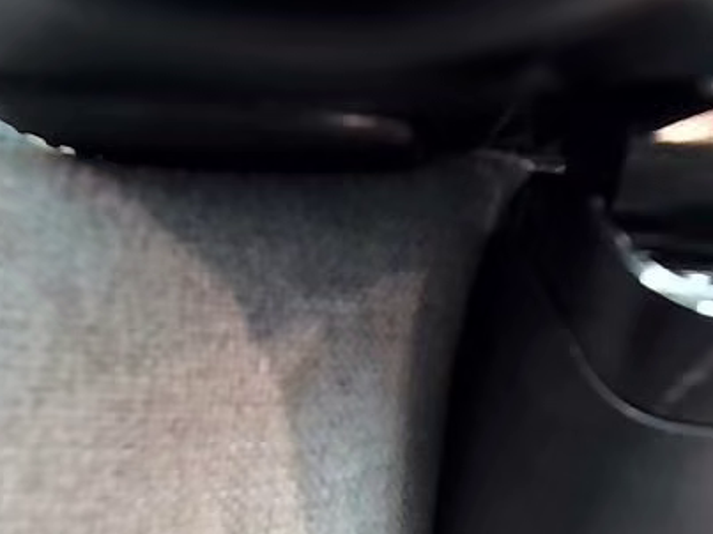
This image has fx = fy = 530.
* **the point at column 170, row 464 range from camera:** 5.5cm
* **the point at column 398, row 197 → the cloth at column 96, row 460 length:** 4.4cm
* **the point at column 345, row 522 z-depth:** 6.2cm
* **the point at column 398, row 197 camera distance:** 6.6cm
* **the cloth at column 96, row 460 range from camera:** 5.2cm
